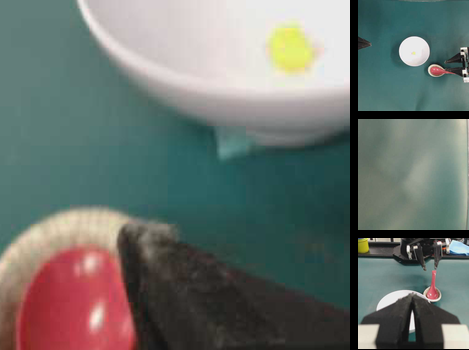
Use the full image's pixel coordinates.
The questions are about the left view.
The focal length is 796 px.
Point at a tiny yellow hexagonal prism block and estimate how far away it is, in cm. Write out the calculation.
Location: (288, 48)
Opposite edges: (283, 26), (299, 73)
Size in the image = sqrt((299 - 283)^2 + (73 - 26)^2) = 50 px
Real size ≈ 1.9 cm
Distance from the camera = focal length * real size / size in the image = 796 * 1.9 / 50 = 30.2 cm
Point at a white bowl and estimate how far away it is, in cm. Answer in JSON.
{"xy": [193, 22], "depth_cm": 33.9}
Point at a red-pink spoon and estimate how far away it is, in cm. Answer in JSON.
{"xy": [75, 340], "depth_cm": 24.5}
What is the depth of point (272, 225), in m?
0.288
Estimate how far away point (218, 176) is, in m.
0.308
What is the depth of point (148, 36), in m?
0.324
